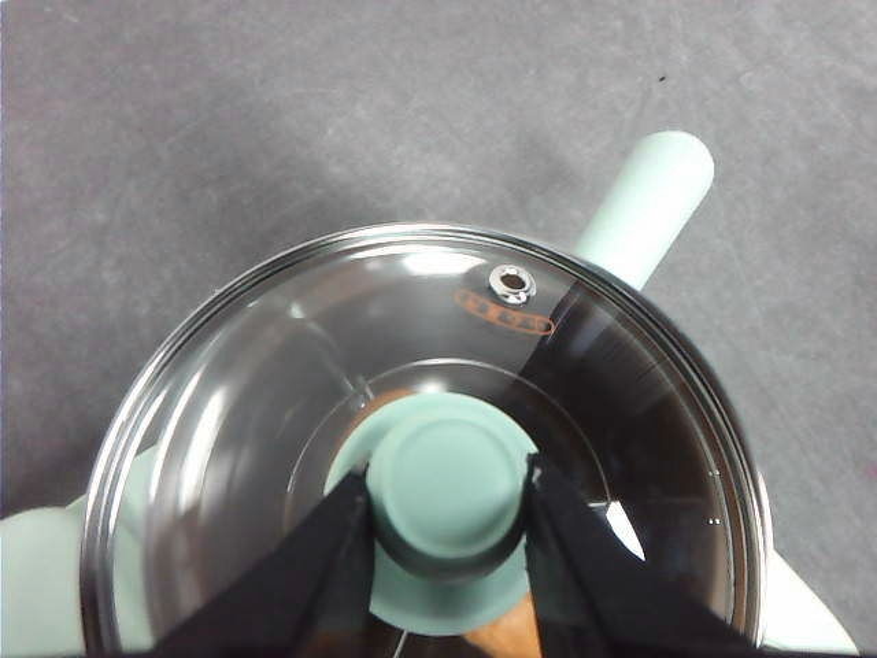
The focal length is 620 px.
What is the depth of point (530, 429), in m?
0.183
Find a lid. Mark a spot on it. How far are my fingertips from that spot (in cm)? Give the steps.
Where the fingertips would meet: pixel (453, 479), depth ≈ 12.3 cm
Lid: pixel (321, 350), depth ≈ 17.8 cm
Ahead = object depth - fingertip depth = 17.8 - 12.3 = 5.5 cm
Right of the fingertips ≈ -3.7 cm
Down from the fingertips ≈ -2.4 cm
Total distance = √(ahead² + right² + down²) = √(5.5² + (-3.7)² + (-2.4)²) = 7.0 cm
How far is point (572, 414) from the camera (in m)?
0.180
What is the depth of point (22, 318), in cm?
31.1
